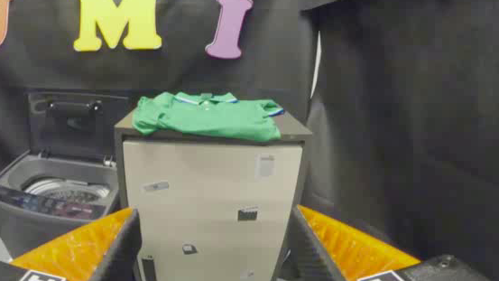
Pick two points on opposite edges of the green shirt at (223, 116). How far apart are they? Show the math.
Real span: about 29.7 cm
Edge pixels: (132, 111), (276, 120)
Apparent span = sqrt((276 - 132)^2 + (120 - 111)^2) = 144 px
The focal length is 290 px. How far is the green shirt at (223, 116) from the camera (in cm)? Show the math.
Depth = focal length * real span / apparent span = 290 * 29.7 / 144 = 59.8 cm
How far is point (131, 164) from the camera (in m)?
0.543
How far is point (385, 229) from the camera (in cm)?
70.5
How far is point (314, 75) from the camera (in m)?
1.118
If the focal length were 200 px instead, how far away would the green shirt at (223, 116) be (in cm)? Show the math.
Depth = focal length * real span / apparent span = 200 * 29.7 / 144 = 41.2 cm
